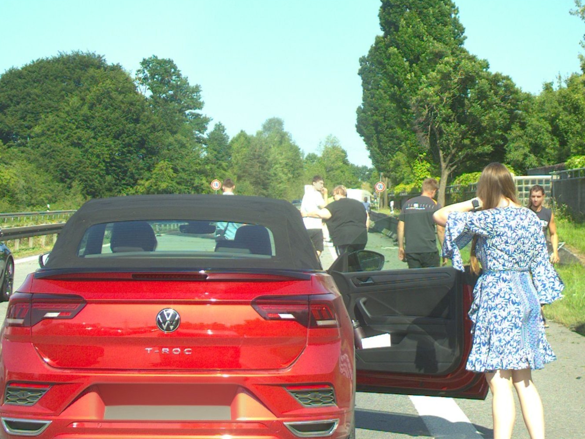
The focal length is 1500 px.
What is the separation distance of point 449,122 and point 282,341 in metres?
48.0

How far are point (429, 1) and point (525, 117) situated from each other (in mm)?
11545

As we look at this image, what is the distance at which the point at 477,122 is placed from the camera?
53495 millimetres

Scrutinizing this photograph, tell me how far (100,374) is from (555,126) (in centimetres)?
4607

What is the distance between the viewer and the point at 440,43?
208 feet

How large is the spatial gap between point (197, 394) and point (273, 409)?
14.0 inches

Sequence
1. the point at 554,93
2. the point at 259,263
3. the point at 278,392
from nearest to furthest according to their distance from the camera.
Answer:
the point at 278,392 → the point at 259,263 → the point at 554,93

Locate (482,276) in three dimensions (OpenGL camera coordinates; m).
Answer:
(1.04, -0.31, -8.25)

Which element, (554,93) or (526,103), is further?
(554,93)

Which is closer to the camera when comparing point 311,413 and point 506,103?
point 311,413

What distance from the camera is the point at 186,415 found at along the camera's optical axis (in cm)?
683

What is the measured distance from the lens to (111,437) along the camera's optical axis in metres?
6.80

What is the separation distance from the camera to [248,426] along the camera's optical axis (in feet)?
24.5

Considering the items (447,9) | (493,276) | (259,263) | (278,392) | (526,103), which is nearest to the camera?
(278,392)

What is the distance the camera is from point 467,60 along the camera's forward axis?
54.9 metres

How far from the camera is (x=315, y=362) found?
6894 mm

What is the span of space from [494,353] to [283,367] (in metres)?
1.69

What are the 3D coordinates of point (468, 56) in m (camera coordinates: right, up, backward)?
(6.48, 5.93, -55.16)

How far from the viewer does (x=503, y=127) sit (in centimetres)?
5313

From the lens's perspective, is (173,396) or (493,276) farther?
(493,276)

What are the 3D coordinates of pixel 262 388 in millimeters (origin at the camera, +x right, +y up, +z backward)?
(-135, -764, -6826)

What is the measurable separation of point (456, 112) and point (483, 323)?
1799 inches

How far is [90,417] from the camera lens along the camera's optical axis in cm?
682
